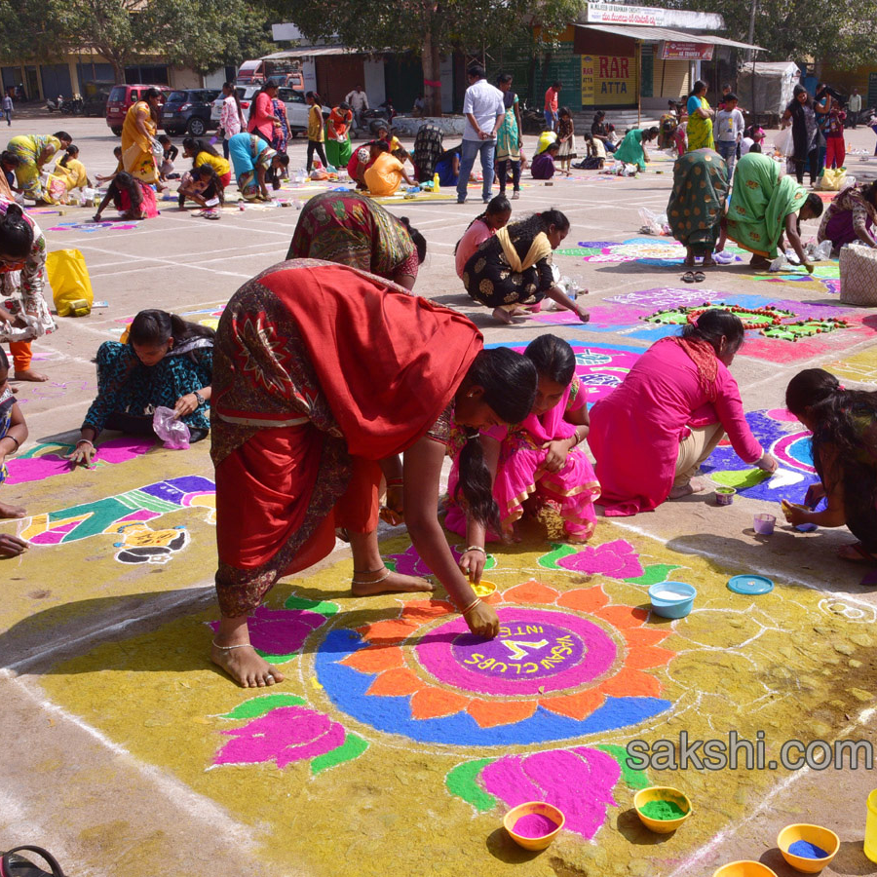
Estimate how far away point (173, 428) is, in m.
5.227
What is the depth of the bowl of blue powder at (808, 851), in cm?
234.8
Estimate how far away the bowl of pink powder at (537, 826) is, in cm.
241.8
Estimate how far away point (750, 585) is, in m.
3.695
